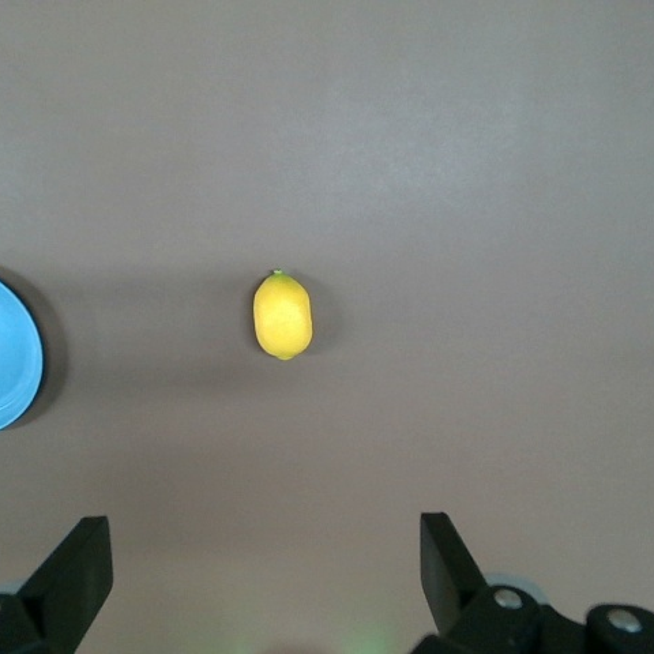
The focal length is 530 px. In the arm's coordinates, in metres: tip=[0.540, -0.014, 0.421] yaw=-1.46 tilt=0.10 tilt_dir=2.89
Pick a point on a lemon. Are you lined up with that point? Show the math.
Lemon: pixel (281, 300)
Going straight down, the gripper lands at: (299, 312)
Offset right in the picture ≈ -0.019 m
Offset up in the picture ≈ 0.011 m
Picture right, in the arm's axes = (cos(yaw), sin(yaw)) = (cos(-1.46), sin(-1.46)) = (0.111, -0.994)
Picture up, in the arm's axes = (-sin(yaw), cos(yaw)) = (0.994, 0.111)
Move = offset right × picture right + offset up × picture up = -0.019 × (0.111, -0.994) + 0.011 × (0.994, 0.111) = (0.009, 0.020) m
Target = tip + move = (0.540, -0.014) + (0.009, 0.020) = (0.549, 0.006) m
Length of the move = √(0.009² + 0.020²) = 0.022 m
Lined up (within 0.02 m)? 0.022 ≥ 0.02, so no
